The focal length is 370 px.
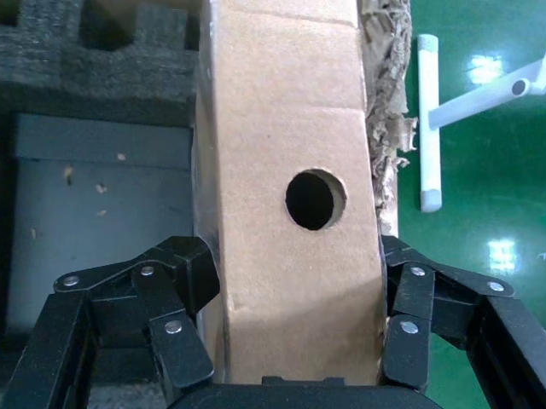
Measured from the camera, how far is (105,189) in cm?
35.0

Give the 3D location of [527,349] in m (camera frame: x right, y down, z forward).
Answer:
(0.059, 0.034, 0.086)

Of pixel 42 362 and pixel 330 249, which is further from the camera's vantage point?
pixel 330 249

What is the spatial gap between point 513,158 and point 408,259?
4.395 ft

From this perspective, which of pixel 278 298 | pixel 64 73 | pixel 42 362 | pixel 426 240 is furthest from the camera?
pixel 426 240

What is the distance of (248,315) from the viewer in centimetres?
10.8

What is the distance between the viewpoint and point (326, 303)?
113 mm

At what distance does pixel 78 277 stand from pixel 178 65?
23.1cm

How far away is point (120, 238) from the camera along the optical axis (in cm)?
35.4

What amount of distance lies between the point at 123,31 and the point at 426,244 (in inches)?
41.96

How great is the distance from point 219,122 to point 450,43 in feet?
4.331

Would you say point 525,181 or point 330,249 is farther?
point 525,181

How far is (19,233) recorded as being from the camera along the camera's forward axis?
331 mm

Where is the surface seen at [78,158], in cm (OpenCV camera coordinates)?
(-17.9, -4.3, 33.5)

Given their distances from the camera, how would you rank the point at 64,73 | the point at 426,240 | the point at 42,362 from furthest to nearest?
the point at 426,240
the point at 64,73
the point at 42,362

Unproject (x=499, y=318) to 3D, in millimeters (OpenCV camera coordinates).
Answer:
(59, 30, 97)

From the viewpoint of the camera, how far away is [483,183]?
1203mm

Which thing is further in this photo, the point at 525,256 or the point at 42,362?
the point at 525,256

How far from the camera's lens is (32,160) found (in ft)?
1.093

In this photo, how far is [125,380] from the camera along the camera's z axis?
0.898 ft

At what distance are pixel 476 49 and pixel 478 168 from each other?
384mm

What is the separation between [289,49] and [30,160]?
0.307 meters

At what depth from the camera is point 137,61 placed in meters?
0.288
